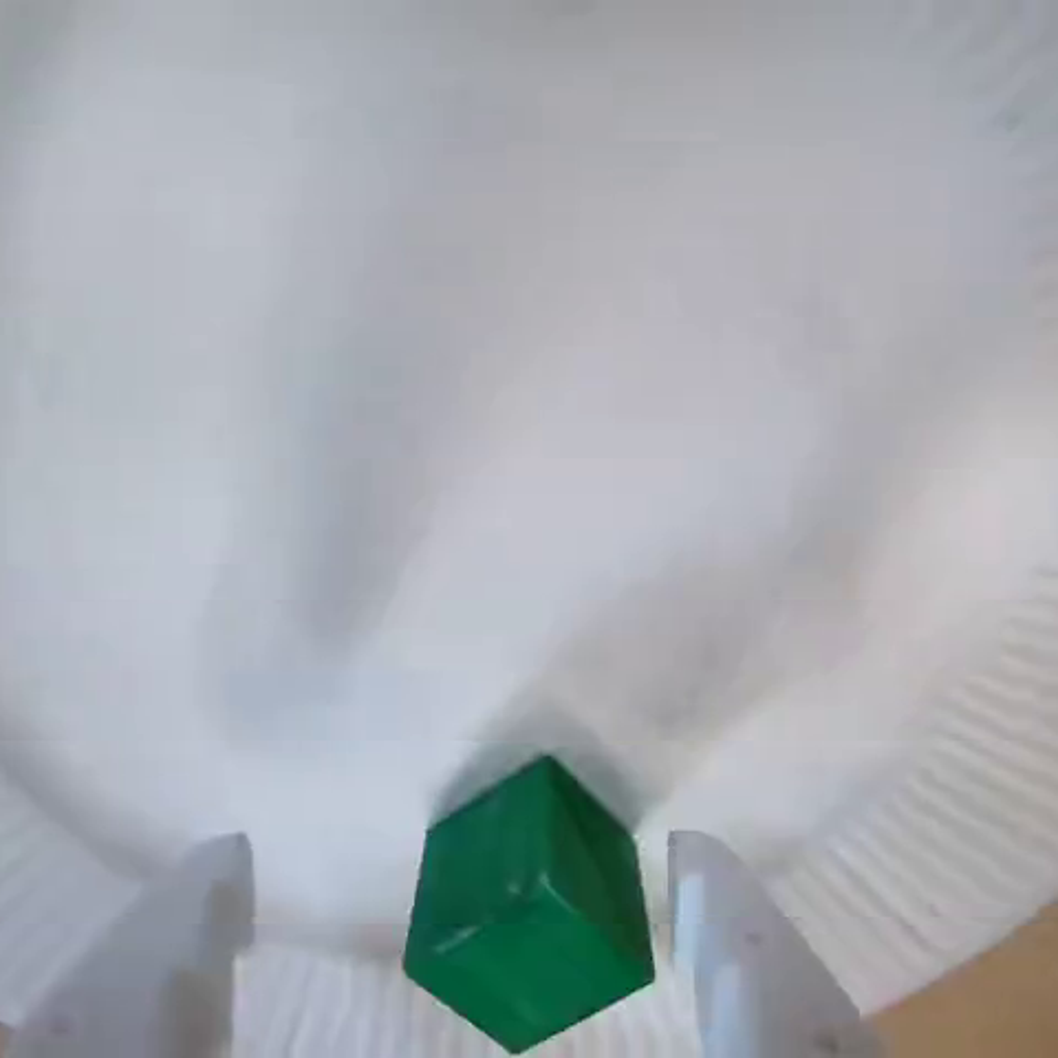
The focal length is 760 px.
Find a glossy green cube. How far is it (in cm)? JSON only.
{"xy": [532, 900], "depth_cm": 9.6}
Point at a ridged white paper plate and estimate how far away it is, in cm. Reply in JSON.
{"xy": [497, 331], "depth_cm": 8.8}
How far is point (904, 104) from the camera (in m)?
0.082
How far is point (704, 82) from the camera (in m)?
0.080
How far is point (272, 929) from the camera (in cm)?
12.0
